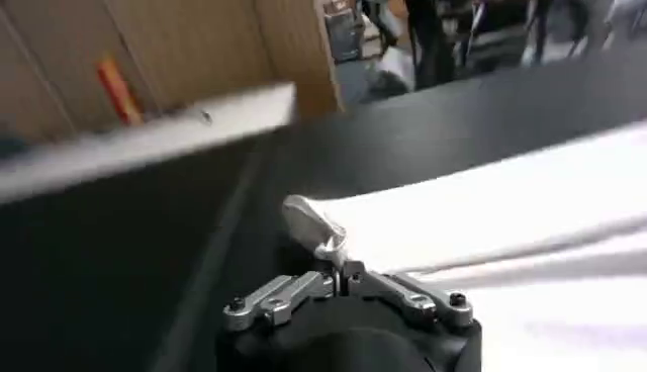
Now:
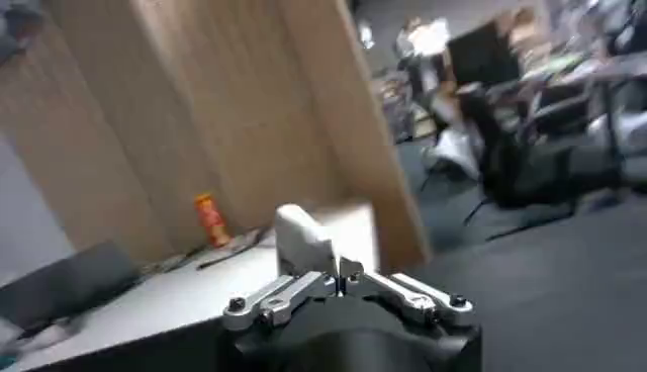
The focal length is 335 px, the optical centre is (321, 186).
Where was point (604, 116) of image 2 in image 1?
[535, 40]
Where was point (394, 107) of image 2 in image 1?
[344, 21]
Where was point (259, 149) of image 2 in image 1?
[176, 15]
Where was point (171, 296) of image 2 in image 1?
[64, 161]
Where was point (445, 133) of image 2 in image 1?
[390, 49]
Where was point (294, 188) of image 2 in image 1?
[218, 68]
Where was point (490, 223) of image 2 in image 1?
hidden
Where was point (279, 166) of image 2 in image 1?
[201, 40]
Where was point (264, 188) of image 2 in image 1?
[183, 64]
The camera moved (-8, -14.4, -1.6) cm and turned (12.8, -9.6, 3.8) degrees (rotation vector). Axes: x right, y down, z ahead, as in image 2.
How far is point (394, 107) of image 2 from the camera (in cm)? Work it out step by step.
Same point in image 1: (344, 21)
Lens distortion: small
With the camera's turn undone = (344, 21) rotated by (-12.8, 9.6, -3.8) degrees = (390, 101)
Shift in y = 101 − 107 = -6 px, too small to triangulate
Depth by eye ≈ 604.0 cm
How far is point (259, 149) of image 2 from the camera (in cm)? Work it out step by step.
Same point in image 1: (176, 15)
Lens distortion: small
With the camera's turn undone = (176, 15) rotated by (-12.8, 9.6, -3.8) degrees = (240, 114)
Shift in y = 114 − 149 = -35 px
Pixels from centre = 114 − 186 = -72 px
Depth = (focal length × move down − pixels from centre × move ahead) / shift = (335 × (-14.4) − (-72) × (-1.6)) / (-35) = (-4824 − 115.2) / (-35) = -4939.2 / (-35) = 141.1 cm
